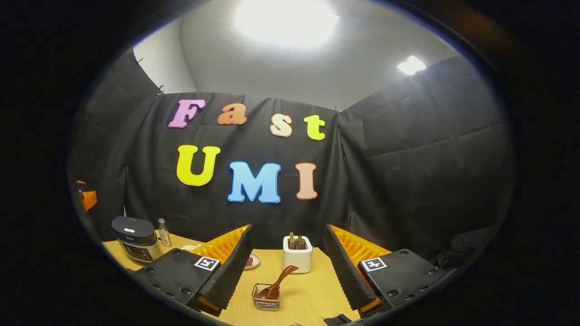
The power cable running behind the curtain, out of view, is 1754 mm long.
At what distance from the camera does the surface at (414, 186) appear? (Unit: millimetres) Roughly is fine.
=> 561 mm
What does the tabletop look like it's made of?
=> It looks like light-coloured wood or a wood-effect surface.
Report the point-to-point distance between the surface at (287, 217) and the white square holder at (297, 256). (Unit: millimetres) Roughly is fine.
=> 483 mm
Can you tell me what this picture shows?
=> A fisheye view shows two black and orange gripper fingers over a table with a few household items, in front of black curtains with colourful letters spelling "Fast UMI".
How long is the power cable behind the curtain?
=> The power cable is 1754 mm long.
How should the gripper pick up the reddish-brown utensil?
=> Grip it gently by its raised handle and lift it straight up so the rack beneath it doesn't tip.
